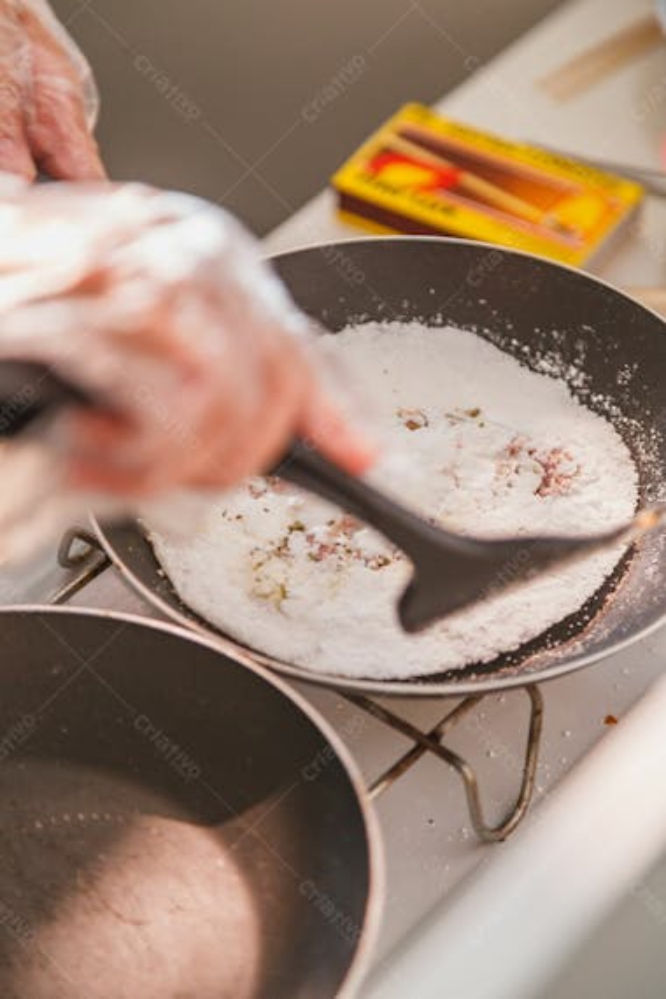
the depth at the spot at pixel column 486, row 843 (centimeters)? 67 centimeters.
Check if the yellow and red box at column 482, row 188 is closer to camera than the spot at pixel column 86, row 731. No.
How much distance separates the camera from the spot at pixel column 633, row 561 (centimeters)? 71 centimeters.
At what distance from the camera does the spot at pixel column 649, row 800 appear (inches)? 25 inches.
